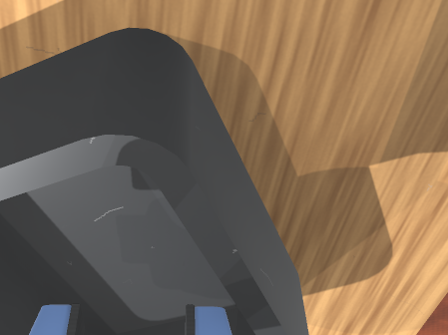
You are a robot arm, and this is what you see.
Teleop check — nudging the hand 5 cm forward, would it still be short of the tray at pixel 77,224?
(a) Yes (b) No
(b) No
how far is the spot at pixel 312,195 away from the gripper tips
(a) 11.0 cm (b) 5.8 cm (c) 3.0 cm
(b) 5.8 cm
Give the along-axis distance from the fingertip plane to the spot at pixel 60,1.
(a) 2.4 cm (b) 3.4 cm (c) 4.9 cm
(b) 3.4 cm
